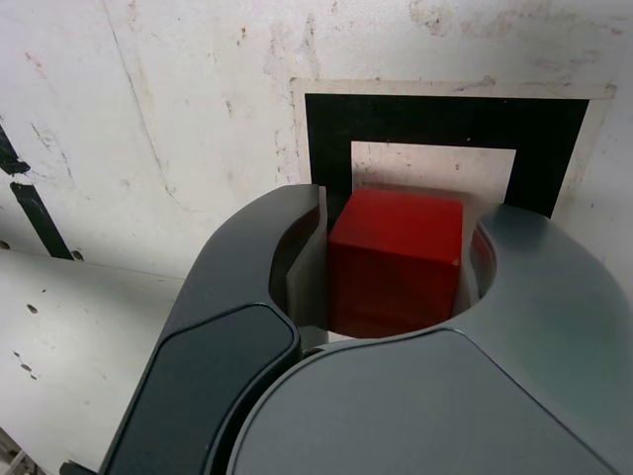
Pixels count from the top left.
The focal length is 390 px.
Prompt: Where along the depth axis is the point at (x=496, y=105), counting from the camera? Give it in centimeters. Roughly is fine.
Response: 13 centimeters

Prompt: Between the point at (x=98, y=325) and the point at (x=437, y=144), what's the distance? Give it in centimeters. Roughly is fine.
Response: 28 centimeters

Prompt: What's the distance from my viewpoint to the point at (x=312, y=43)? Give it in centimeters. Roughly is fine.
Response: 14 centimeters

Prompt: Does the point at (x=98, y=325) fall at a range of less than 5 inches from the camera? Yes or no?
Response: No

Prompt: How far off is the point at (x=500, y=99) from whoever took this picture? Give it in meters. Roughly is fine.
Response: 0.13 meters

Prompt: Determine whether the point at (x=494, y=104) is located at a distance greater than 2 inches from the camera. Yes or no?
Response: Yes

